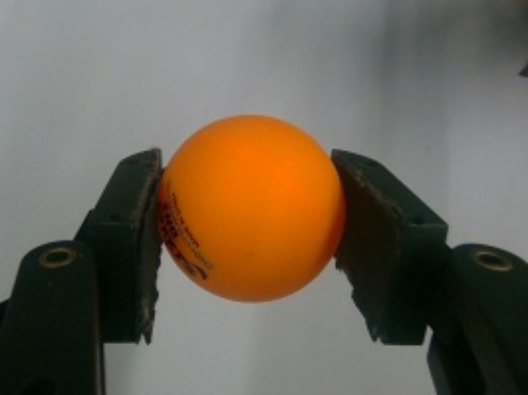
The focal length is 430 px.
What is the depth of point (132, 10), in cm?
29.5
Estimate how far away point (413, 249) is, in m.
0.066
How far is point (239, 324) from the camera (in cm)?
22.2
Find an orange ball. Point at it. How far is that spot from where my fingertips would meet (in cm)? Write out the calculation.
Where the fingertips would meet: pixel (245, 185), depth ≈ 11.4 cm
Orange ball: pixel (251, 191), depth ≈ 7.1 cm
Forward = object depth − fingertip depth = 7.1 − 11.4 = -4.3 cm
Right of the fingertips ≈ -0.3 cm
Down from the fingertips ≈ -0.2 cm
Straight-line distance = √(forward² + right² + down²) = √((-4.3)² + (-0.3)² + (-0.2)²) = 4.3 cm
